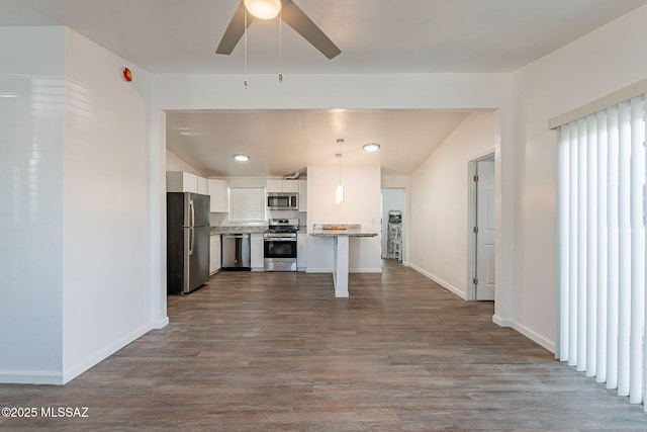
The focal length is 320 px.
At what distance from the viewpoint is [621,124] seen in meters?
2.19

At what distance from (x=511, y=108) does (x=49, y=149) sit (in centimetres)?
424

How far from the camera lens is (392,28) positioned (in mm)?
2506

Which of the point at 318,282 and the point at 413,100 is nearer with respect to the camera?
the point at 413,100

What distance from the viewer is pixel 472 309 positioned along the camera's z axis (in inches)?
167

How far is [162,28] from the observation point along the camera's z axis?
8.28 feet

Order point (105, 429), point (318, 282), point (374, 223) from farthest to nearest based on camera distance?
point (374, 223), point (318, 282), point (105, 429)

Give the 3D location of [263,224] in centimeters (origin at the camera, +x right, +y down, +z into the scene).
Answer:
(-141, 19, 755)

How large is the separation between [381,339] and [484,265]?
2402mm

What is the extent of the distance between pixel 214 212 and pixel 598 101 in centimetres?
671

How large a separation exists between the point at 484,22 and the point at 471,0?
0.34 metres

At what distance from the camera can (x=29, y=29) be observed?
2.40 metres

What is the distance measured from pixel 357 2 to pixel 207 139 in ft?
13.5

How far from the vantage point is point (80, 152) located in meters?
2.51

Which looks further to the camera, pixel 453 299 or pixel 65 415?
pixel 453 299

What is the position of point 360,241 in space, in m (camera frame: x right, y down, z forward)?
(0.81, 0.55, 7.05)

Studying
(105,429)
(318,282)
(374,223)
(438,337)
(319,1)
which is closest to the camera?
(105,429)

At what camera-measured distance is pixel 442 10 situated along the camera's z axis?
2273 millimetres

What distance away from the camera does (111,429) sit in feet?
5.99

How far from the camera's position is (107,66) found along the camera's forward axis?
2.85 m

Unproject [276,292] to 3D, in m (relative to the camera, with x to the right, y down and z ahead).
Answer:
(-0.75, 1.22, 5.12)

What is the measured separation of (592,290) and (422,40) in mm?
2379

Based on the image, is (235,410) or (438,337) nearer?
(235,410)
